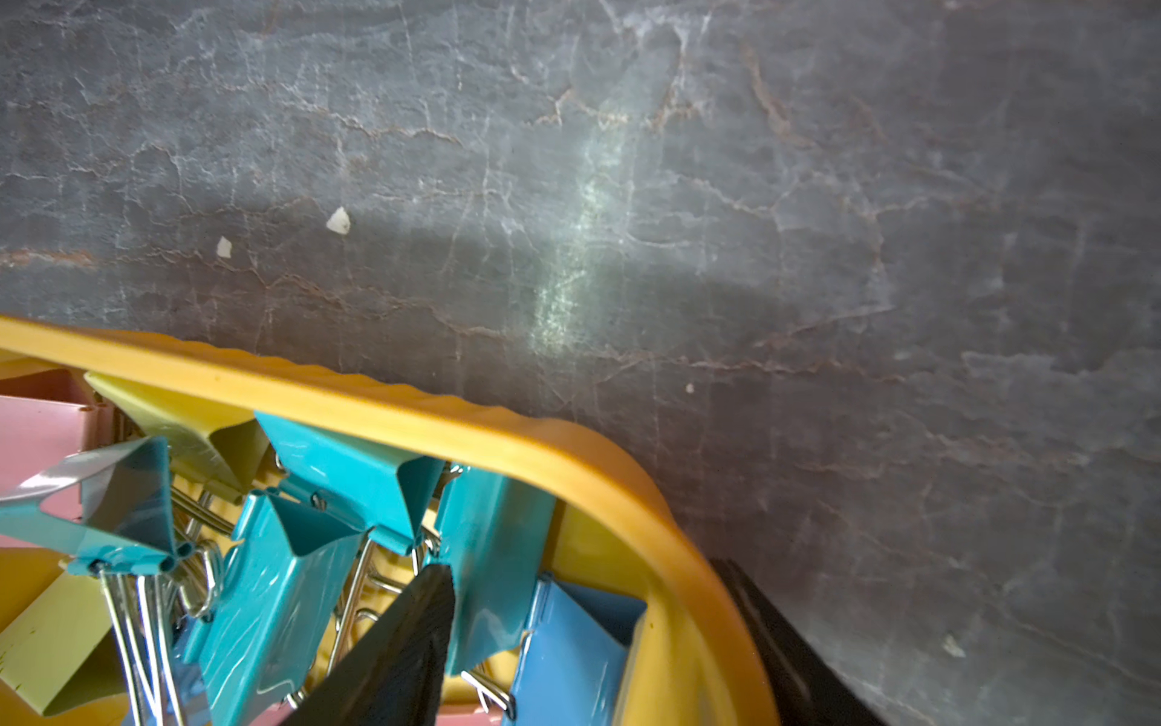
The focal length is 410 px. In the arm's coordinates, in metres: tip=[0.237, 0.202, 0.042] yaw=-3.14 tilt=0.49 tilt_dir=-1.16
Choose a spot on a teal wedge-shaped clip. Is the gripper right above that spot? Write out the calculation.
Teal wedge-shaped clip: pixel (251, 651)
Spot straight below the gripper: (599, 525)
Gap right in the image ≈ -0.086 m
Gap up in the image ≈ -0.023 m
Image right, in the arm's axes = (cos(yaw), sin(yaw)) = (cos(-3.14), sin(-3.14)) = (-1.000, -0.002)
Image up, in the arm's axes = (-sin(yaw), cos(yaw)) = (0.002, -1.000)
Move = gap right × image right + gap up × image up = -0.086 × (-1.000, -0.002) + (-0.023) × (0.002, -1.000) = (0.086, 0.023) m
Target = tip + move = (0.237, 0.202) + (0.086, 0.023) = (0.323, 0.225) m
Length of the move = √(0.086² + 0.023²) = 0.089 m
Lined up (within 0.02 m)? 0.089 ≥ 0.02, so no
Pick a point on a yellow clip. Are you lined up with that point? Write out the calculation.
Yellow clip: pixel (215, 434)
Spot straight below the gripper: (599, 525)
Gap right in the image ≈ -0.114 m
Gap up in the image ≈ 0.027 m
Image right, in the arm's axes = (cos(yaw), sin(yaw)) = (cos(-3.14), sin(-3.14)) = (-1.000, -0.002)
Image up, in the arm's axes = (-sin(yaw), cos(yaw)) = (0.002, -1.000)
Move = gap right × image right + gap up × image up = -0.114 × (-1.000, -0.002) + 0.027 × (0.002, -1.000) = (0.114, -0.027) m
Target = tip + move = (0.237, 0.202) + (0.114, -0.027) = (0.351, 0.175) m
Length of the move = √(0.114² + (-0.027)²) = 0.117 m
Lined up (within 0.02 m)? 0.117 ≥ 0.02, so no
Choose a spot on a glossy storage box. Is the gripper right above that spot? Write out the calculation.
Glossy storage box: pixel (663, 573)
Spot straight below the gripper: (599, 525)
Gap right in the image ≈ 0.020 m
Gap up in the image ≈ 0.020 m (measured parallel to the ground, though from here the point appears below the landing spot)
Image right, in the arm's axes = (cos(yaw), sin(yaw)) = (cos(-3.14), sin(-3.14)) = (-1.000, -0.002)
Image up, in the arm's axes = (-sin(yaw), cos(yaw)) = (0.002, -1.000)
Move = gap right × image right + gap up × image up = 0.020 × (-1.000, -0.002) + 0.020 × (0.002, -1.000) = (-0.020, -0.020) m
Target = tip + move = (0.237, 0.202) + (-0.020, -0.020) = (0.217, 0.182) m
Length of the move = √((-0.020)² + (-0.020)²) = 0.028 m
Lined up (within 0.02 m)? 0.028 ≥ 0.02, so no
